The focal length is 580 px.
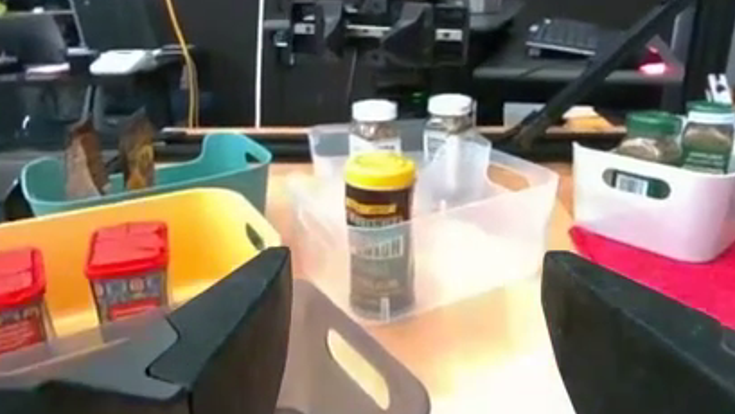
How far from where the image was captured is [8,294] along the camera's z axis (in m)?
0.305

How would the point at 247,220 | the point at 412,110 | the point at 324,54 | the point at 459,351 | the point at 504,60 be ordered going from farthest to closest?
1. the point at 504,60
2. the point at 412,110
3. the point at 324,54
4. the point at 247,220
5. the point at 459,351

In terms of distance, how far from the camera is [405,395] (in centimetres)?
24.9

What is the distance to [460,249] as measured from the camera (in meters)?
0.421

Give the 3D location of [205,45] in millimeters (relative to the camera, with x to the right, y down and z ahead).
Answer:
(-805, -801, 2833)

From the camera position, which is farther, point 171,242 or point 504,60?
point 504,60

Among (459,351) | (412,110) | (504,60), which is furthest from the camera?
(504,60)

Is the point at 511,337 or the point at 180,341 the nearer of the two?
the point at 180,341

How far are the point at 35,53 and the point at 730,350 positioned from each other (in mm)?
2581

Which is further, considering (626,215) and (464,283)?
(626,215)

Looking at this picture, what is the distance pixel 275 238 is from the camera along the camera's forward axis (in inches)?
14.91

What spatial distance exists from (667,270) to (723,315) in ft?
0.223

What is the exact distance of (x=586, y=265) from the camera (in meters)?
0.098

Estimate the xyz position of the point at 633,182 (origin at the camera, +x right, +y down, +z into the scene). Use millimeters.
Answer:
(225, -21, 497)

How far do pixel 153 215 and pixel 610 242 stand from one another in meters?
0.390

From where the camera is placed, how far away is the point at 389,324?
0.420 m

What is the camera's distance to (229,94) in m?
2.928

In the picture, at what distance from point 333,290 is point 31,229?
22.2 centimetres

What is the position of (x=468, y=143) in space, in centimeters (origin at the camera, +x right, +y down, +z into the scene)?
(10.3, -6.6, 59.8)

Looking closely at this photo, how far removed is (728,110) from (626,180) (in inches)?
5.46

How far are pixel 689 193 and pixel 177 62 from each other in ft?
7.649

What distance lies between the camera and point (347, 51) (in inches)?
23.16

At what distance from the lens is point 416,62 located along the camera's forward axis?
0.559 metres
